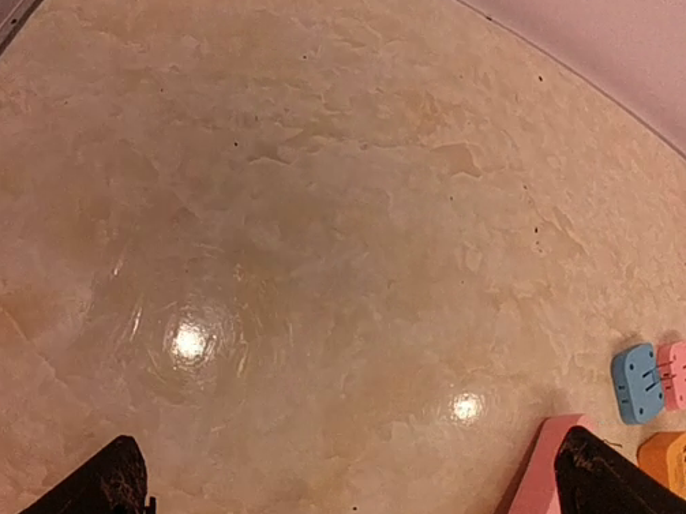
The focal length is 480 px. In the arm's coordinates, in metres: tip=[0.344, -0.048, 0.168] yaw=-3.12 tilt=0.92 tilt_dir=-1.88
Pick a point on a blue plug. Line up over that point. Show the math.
Blue plug: pixel (637, 385)
Where the gripper would land: (229, 435)
Gap right in the image ≈ 0.321 m
Gap up in the image ≈ 0.013 m
Image right, in the arm's axes = (cos(yaw), sin(yaw)) = (cos(-3.12), sin(-3.12)) = (-1.000, -0.022)
Image up, in the arm's axes = (-sin(yaw), cos(yaw)) = (0.022, -1.000)
Move = gap right × image right + gap up × image up = 0.321 × (-1.000, -0.022) + 0.013 × (0.022, -1.000) = (-0.321, -0.020) m
Target = tip + move = (0.344, -0.048) + (-0.321, -0.020) = (0.023, -0.068) m
Distance to move = √((-0.321)² + (-0.020)²) = 0.322 m
Lined up before moving (within 0.02 m)? 0.322 ≥ 0.02, so no
